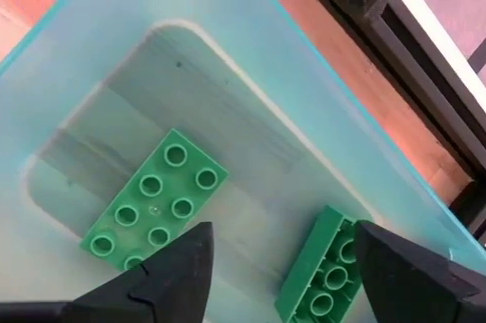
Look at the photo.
State the lateral offset of the green block at (177, 178) with respect to the gripper tips. A rough figure will do. Answer in a sentence.
=> With respect to the gripper tips, the lateral displacement of the green block at (177, 178) is 0.04 meters to the left.
If the hand keeps moving straight where it points, how far until the fingertips are level with the green block at (177, 178)? A rough figure will do. Answer in a sentence.
=> Moving straight along its axis, the tool tip reaches the level of the green block at (177, 178) after 0.04 meters.
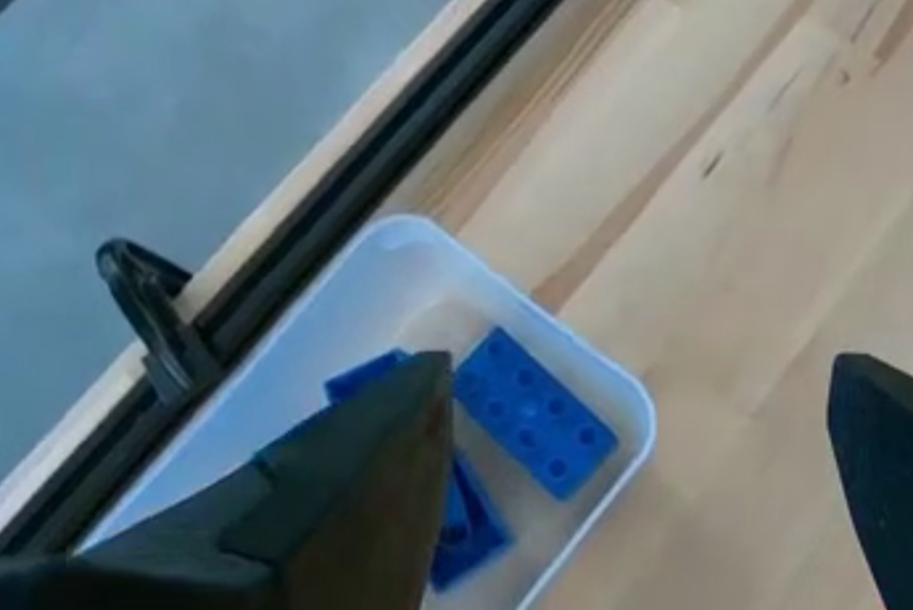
State the lateral offset of the blue block at (534, 415) with respect to the gripper tips. A rough figure will do. Answer in a sentence.
=> With respect to the gripper tips, the lateral displacement of the blue block at (534, 415) is 0.03 meters to the left.
If the hand keeps moving straight where it points, how far until the fingertips are level with the black clamp at (141, 275)? A rough figure will do. Answer in a sentence.
=> Moving straight along its axis, the tool tip reaches the level of the black clamp at (141, 275) after 0.23 meters.
